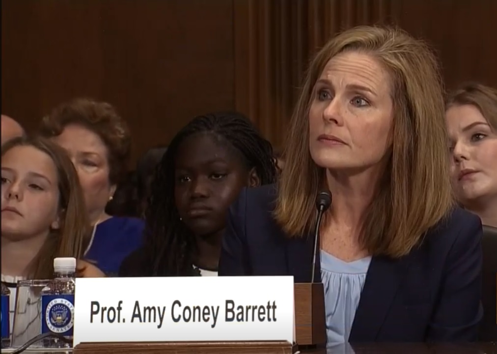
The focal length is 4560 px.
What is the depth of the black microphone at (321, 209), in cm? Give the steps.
Edge pixels: (319, 192), (313, 282)
Actual size across the view: about 13.3 cm
Size in pixels = sqrt((319 - 313)^2 + (282 - 192)^2) = 90 px
Depth = focal length * actual size / size in pixels = 4560 * 13.3 / 90 = 673.9 cm
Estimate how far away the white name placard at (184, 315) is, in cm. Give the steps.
Edge pixels: (74, 312), (294, 309)
Actual size across the view: about 31.0 cm
Size in pixels = sqrt((294 - 74)^2 + (312 - 309)^2) = 220 px
Depth = focal length * actual size / size in pixels = 4560 * 31.0 / 220 = 642.5 cm
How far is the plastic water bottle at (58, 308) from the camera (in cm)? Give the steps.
Edge pixels: (59, 257), (56, 347)
Actual size across the view: about 13.1 cm
Size in pixels = sqrt((59 - 56)^2 + (347 - 257)^2) = 90 px
Depth = focal length * actual size / size in pixels = 4560 * 13.1 / 90 = 663.7 cm
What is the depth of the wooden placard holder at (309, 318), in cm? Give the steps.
Edge pixels: (308, 283), (311, 345)
Actual size across the view: about 9.0 cm
Size in pixels = sqrt((311 - 308)^2 + (345 - 283)^2) = 62 px
Depth = focal length * actual size / size in pixels = 4560 * 9.0 / 62 = 661.9 cm
